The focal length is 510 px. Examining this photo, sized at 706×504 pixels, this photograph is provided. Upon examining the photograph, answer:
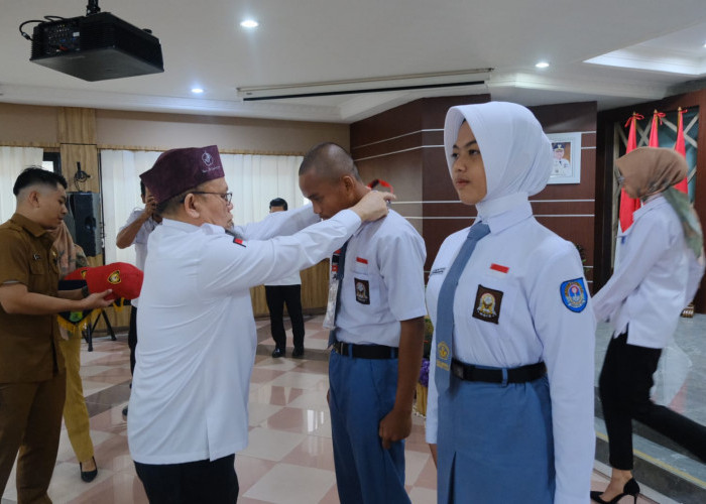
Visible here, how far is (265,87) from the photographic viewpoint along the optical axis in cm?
610

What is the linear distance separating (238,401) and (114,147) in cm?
599

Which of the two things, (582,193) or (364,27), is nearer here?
(364,27)

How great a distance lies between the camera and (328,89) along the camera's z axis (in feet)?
20.0

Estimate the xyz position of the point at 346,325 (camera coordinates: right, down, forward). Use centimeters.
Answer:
(-2, 24, 167)

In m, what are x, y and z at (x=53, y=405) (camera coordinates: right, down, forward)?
(-1.29, 0.66, 2.17)

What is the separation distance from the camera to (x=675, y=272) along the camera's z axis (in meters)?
2.16

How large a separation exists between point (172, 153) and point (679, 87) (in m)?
7.13

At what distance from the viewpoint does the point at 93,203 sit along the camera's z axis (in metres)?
5.46

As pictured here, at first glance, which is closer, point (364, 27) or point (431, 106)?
point (364, 27)

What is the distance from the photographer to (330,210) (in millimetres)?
1685

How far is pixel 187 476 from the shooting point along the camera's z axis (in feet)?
4.37

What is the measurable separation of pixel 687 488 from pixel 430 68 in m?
4.36

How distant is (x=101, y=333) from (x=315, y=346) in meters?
2.83

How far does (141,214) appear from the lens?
3.47 meters

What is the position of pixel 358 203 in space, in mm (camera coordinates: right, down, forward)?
(17, -153, 1581)

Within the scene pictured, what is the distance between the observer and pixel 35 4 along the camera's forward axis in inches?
139

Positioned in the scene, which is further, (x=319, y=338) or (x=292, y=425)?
(x=319, y=338)

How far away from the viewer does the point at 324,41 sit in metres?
4.50

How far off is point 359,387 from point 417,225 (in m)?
4.99

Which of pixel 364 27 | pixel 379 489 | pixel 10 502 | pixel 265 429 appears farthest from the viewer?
pixel 364 27

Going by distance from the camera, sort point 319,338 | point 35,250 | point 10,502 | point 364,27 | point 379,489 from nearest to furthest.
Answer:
1. point 379,489
2. point 35,250
3. point 10,502
4. point 364,27
5. point 319,338

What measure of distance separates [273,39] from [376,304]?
139 inches
